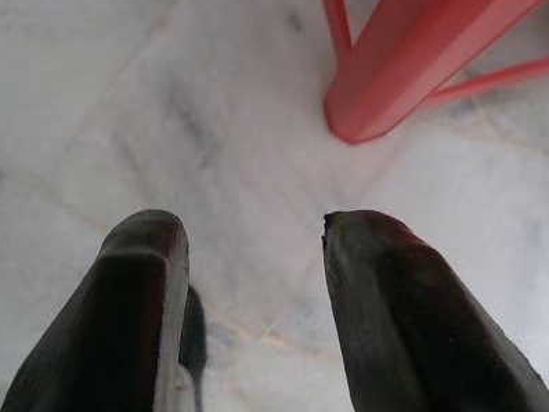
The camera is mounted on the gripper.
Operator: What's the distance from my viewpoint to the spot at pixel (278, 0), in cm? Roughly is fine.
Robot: 65 cm
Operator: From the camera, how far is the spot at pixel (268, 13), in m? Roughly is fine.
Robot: 0.65 m
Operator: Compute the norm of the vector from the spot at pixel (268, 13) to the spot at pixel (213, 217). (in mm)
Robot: 250 mm
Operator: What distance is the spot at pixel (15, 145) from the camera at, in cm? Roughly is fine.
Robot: 64 cm
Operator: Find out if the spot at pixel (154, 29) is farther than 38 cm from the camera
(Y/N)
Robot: Y
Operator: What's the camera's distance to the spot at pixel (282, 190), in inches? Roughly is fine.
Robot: 26 in
